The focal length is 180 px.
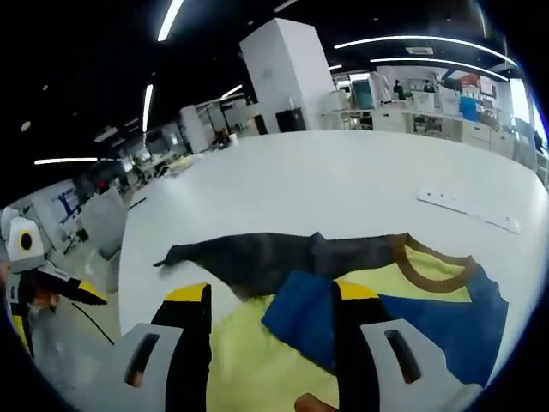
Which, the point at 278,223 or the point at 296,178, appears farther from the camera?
the point at 296,178

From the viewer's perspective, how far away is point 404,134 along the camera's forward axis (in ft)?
2.080

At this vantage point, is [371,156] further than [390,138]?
No

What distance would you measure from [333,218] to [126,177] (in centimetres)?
656.0

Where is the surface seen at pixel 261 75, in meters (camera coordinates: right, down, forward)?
(-0.170, -2.297, 2.565)

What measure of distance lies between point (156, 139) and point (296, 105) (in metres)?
4.995

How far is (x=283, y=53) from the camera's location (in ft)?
6.629

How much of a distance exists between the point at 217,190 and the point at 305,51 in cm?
297.0

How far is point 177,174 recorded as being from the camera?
3.601ft

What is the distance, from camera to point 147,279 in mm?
291

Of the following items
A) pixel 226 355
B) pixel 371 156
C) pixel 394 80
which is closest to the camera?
pixel 226 355

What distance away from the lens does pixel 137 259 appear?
363mm

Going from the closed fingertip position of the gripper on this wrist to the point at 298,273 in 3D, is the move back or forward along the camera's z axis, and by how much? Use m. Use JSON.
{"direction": "forward", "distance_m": 0.091}

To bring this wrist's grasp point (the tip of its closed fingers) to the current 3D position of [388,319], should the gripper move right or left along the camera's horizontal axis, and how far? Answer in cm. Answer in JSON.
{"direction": "right", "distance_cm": 4.5}

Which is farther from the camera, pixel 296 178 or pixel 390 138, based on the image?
pixel 390 138

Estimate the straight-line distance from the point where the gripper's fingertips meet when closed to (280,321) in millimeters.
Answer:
82

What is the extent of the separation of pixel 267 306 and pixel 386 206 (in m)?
0.271

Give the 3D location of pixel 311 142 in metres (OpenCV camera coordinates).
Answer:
(0.197, -0.312, 0.822)

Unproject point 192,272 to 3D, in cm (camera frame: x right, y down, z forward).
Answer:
(-13.9, 11.7, 28.7)

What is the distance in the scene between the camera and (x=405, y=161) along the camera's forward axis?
0.414m

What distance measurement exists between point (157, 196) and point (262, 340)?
0.900 metres

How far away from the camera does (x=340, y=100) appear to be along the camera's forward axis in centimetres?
200.4

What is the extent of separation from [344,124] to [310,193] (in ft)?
9.178

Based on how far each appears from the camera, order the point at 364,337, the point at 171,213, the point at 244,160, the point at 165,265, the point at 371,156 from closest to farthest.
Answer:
the point at 364,337 < the point at 165,265 < the point at 371,156 < the point at 171,213 < the point at 244,160

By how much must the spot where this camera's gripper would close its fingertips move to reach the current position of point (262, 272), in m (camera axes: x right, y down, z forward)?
(-0.024, 0.036, 0.114)

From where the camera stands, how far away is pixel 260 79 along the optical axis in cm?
263.6

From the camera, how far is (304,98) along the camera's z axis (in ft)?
7.650
